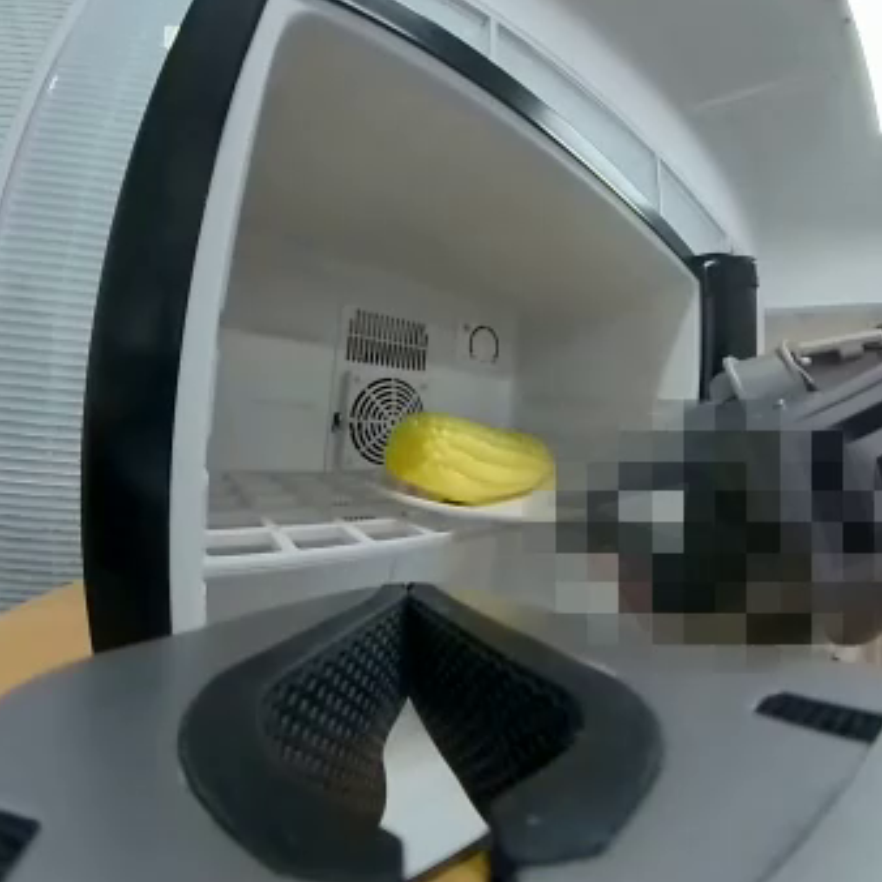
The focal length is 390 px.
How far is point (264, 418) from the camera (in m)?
0.28
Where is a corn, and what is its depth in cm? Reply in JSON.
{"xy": [455, 460], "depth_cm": 20.0}
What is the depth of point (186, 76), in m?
0.08
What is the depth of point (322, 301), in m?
0.31
